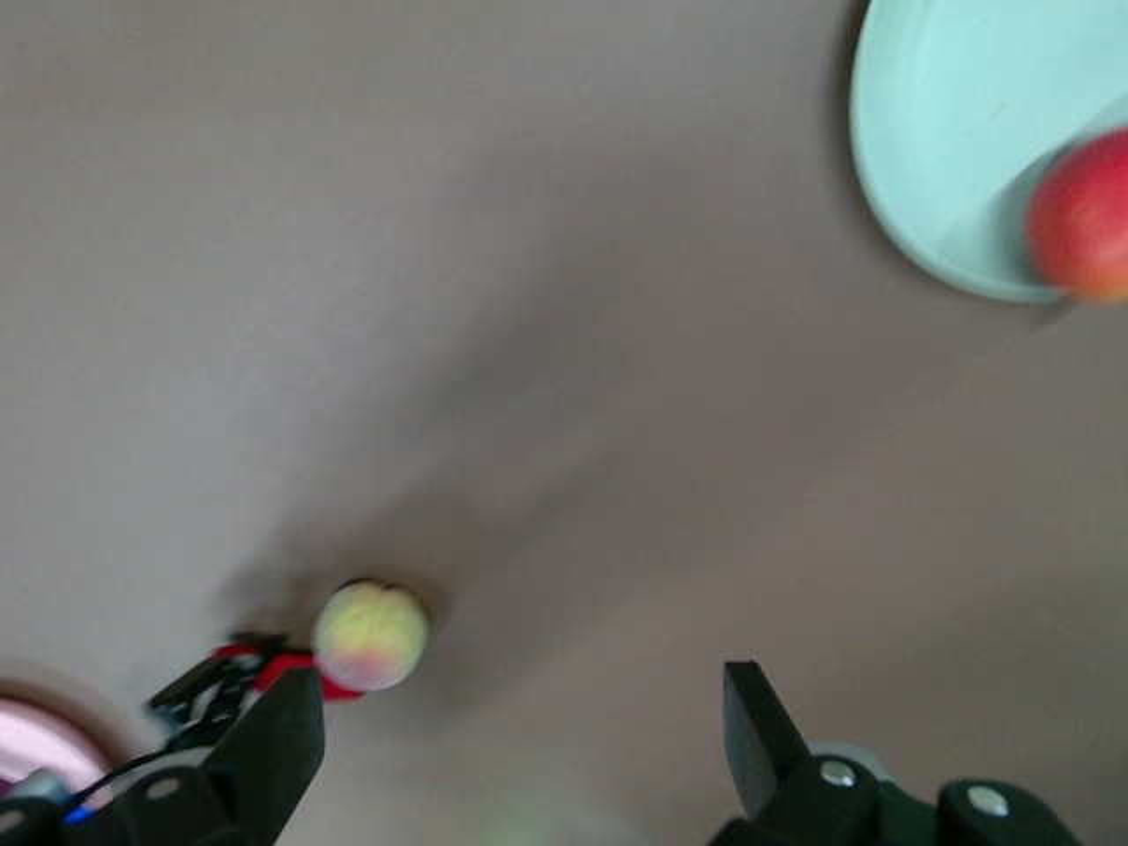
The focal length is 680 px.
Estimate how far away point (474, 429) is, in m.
0.459
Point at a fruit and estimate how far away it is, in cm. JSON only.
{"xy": [1079, 203], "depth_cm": 31.2}
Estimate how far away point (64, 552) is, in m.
0.527
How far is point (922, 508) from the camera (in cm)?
45.4
